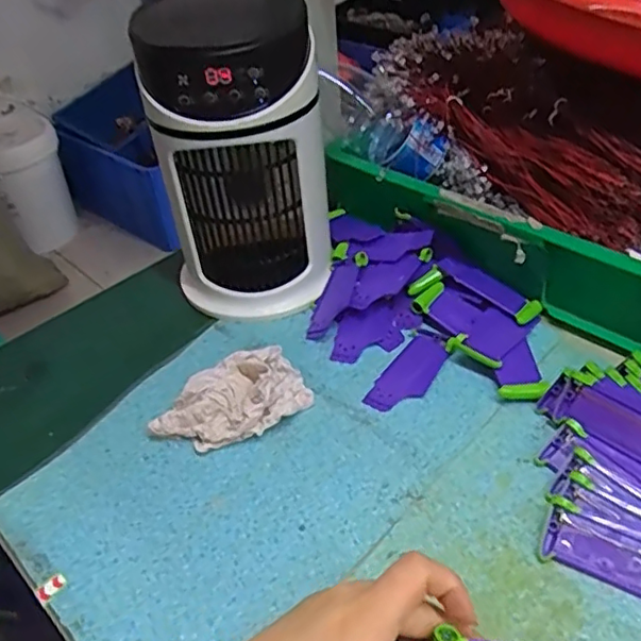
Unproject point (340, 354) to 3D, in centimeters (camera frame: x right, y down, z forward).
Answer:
(1.6, 2.7, 51.4)

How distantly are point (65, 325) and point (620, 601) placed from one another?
0.47 meters

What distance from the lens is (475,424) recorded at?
17.74 inches

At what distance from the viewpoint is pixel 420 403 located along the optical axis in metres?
0.47

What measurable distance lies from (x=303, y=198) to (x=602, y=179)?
0.756 ft

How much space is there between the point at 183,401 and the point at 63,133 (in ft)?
6.13

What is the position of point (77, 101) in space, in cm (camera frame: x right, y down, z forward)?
(-79.8, -71.7, 211.0)

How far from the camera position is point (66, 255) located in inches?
82.11

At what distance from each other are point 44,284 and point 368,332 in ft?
5.19

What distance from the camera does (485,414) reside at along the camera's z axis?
45.7 centimetres

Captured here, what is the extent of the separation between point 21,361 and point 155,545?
0.764ft

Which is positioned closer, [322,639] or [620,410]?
[322,639]

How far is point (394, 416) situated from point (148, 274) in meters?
0.28

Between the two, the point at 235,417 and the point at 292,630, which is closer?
the point at 292,630

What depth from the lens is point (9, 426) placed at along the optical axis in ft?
1.56

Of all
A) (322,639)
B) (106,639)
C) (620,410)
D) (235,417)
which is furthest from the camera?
(235,417)

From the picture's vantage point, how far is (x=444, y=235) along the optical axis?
558mm

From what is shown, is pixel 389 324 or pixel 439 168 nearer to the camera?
pixel 389 324

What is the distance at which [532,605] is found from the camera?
0.35m

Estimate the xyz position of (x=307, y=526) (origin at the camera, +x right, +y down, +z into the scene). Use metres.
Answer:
(-0.008, 0.129, 0.400)

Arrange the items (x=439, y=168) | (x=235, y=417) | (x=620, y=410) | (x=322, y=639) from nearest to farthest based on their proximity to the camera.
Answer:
(x=322, y=639) < (x=620, y=410) < (x=235, y=417) < (x=439, y=168)

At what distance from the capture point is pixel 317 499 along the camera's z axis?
16.33 inches

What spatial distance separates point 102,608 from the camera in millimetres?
369
